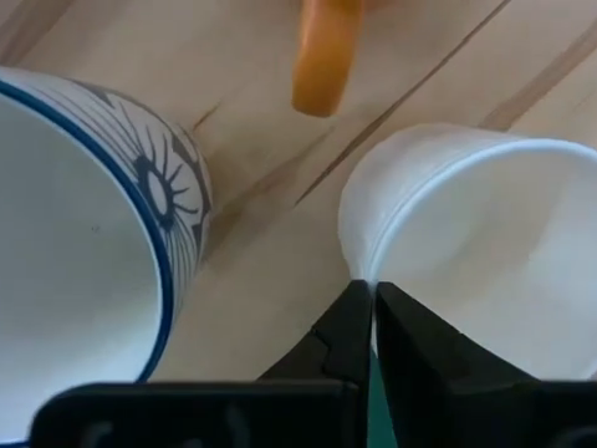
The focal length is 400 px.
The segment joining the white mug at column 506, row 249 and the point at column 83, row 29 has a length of 19.2 cm.
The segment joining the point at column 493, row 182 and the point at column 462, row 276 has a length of 4.3 cm.
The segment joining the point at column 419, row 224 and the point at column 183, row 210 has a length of 11.1 cm.
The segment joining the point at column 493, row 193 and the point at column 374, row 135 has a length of 5.8 cm.
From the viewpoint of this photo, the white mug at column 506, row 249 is 15.9 cm away.
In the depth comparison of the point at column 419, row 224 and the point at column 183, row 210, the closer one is the point at column 183, row 210.
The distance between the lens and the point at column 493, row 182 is 15.7 cm.
